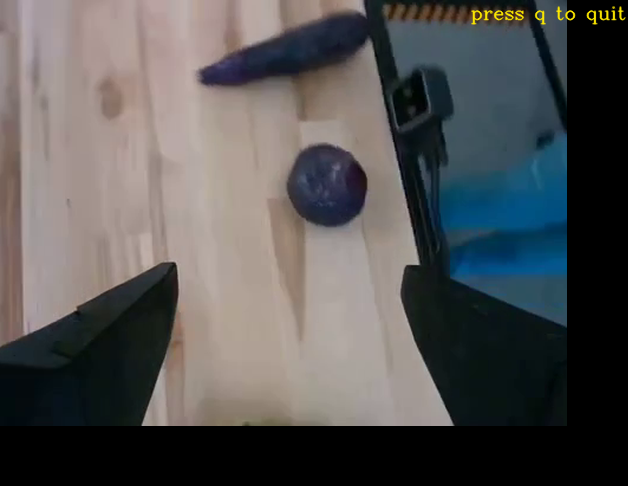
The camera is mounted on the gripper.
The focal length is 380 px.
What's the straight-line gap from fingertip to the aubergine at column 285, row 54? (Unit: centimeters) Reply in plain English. The Euclidean distance from the gripper fingertips to the aubergine at column 285, row 54 is 26.5 centimeters.
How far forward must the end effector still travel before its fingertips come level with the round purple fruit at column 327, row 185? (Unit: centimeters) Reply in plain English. The forward distance from the fingertips along the gripper's pointing direction to the round purple fruit at column 327, row 185 is 17.4 centimeters.
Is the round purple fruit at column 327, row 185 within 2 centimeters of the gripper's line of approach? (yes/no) No.
